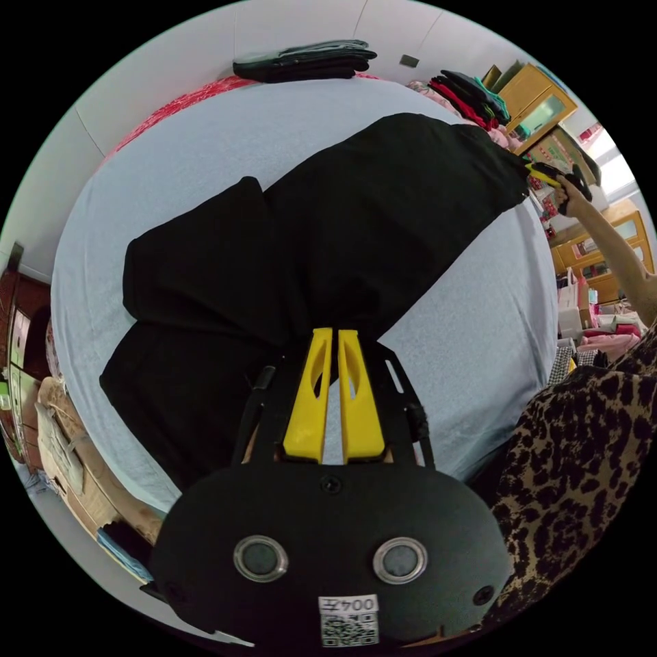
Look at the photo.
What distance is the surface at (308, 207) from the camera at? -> Depth: 212 millimetres.
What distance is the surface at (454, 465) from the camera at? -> Depth: 232 millimetres.
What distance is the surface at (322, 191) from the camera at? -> Depth: 216 millimetres.
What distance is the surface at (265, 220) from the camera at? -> Depth: 204 millimetres.
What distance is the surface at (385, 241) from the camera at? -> Depth: 225 millimetres.
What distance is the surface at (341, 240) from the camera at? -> Depth: 216 millimetres.
